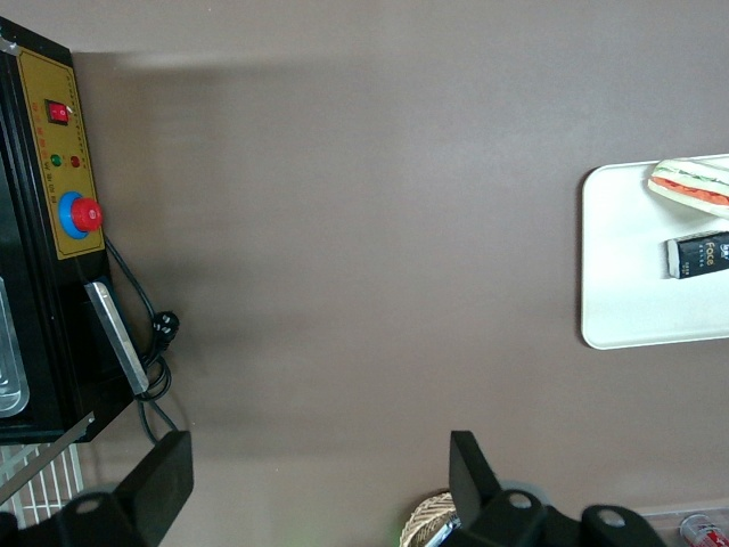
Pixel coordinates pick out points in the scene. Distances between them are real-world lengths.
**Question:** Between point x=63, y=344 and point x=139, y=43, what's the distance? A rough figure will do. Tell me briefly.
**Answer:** Estimated: 36 centimetres.

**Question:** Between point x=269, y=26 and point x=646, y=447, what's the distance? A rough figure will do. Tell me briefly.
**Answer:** Estimated: 78 centimetres.

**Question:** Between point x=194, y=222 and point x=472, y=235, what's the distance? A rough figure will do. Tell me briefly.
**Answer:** Estimated: 36 centimetres.

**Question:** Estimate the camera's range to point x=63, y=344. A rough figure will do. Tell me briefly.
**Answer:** That's 46 centimetres.

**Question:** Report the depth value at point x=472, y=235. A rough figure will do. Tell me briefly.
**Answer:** I'd estimate 58 centimetres.

